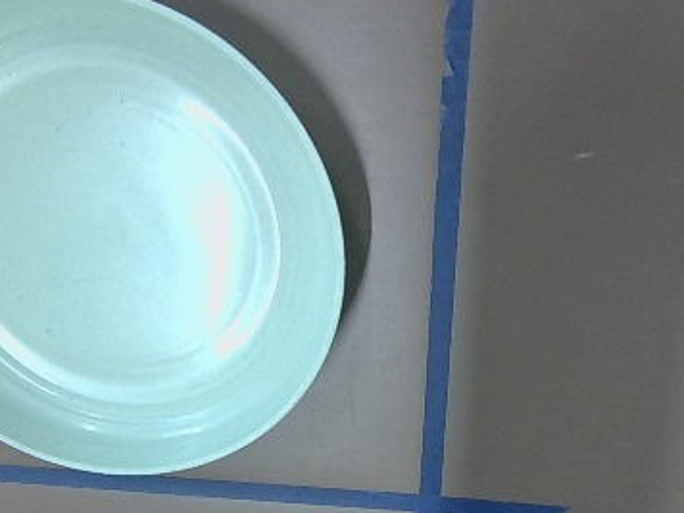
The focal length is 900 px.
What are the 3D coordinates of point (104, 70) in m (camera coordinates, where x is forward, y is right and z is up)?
(0.352, -0.089, 0.070)

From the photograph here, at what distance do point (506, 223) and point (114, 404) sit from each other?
0.613 ft

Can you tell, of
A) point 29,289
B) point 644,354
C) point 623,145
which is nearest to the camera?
point 623,145

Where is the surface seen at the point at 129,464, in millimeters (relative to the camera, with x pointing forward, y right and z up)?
(391, -92, -90)

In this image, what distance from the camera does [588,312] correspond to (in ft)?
1.191

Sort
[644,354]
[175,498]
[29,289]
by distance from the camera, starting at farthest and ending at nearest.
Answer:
1. [175,498]
2. [29,289]
3. [644,354]

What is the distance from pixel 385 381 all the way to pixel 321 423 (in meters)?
0.036

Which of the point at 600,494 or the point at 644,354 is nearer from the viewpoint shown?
the point at 644,354

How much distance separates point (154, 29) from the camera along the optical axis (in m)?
0.335

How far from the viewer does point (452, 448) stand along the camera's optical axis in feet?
1.288

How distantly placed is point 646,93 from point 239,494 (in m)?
0.250

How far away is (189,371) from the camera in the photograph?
0.388 metres

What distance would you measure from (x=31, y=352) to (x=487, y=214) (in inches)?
8.08

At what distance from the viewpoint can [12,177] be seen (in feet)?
1.228

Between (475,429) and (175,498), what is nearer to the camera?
(475,429)

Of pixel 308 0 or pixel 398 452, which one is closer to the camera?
pixel 308 0

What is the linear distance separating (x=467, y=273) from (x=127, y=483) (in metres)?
0.191

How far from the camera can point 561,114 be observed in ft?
1.114

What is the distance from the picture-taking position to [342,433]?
398mm

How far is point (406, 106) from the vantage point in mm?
347

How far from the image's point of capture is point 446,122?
0.347 meters

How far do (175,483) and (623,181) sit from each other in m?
0.242

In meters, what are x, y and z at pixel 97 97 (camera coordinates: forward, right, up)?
(0.358, -0.093, 0.061)
